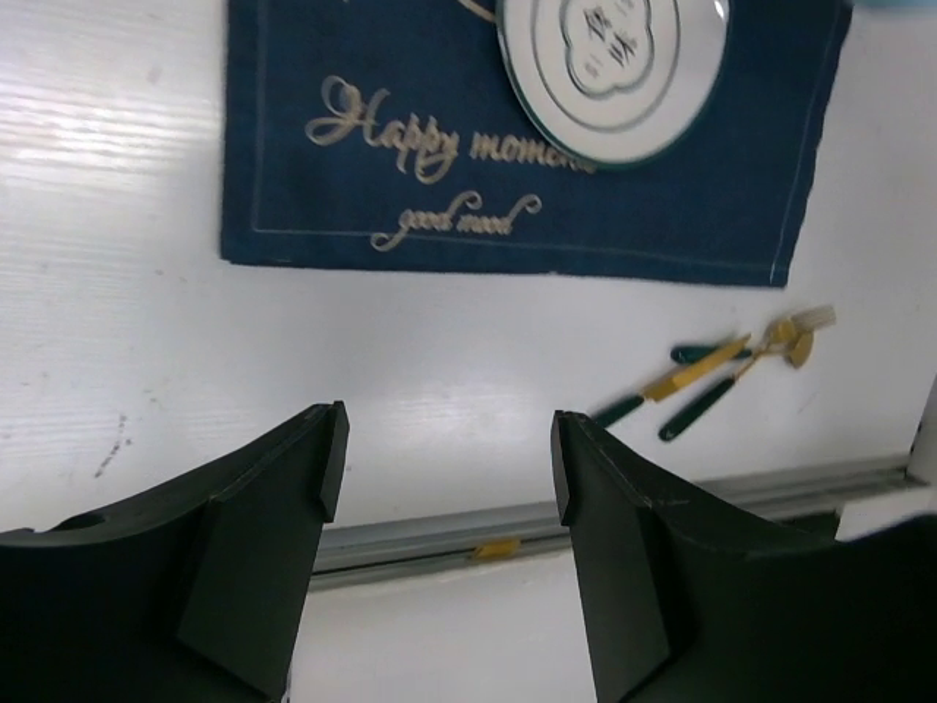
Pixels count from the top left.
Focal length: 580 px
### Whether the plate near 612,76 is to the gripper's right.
yes

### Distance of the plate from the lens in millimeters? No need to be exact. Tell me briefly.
That's 381 mm.

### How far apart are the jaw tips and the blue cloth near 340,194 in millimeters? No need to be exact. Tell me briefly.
The gap is 226 mm.

